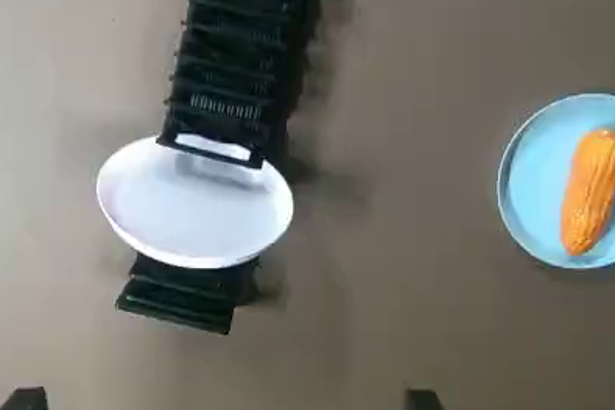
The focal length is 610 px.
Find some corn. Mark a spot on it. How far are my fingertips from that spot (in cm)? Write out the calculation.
Where the fingertips would meet: pixel (230, 395), depth ~ 15.6 cm
Corn: pixel (589, 189), depth ~ 60.5 cm
Ahead = object depth - fingertip depth = 60.5 - 15.6 = 44.9 cm
Right of the fingertips ~ 33.7 cm
Down from the fingertips ~ -4.9 cm
Distance = sqrt(ahead**2 + right**2 + down**2) = sqrt(44.9**2 + 33.7**2 + (-4.9)**2) = 56.4 cm
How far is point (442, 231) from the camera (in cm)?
65.8
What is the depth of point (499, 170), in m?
0.638
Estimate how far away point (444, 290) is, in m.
0.670
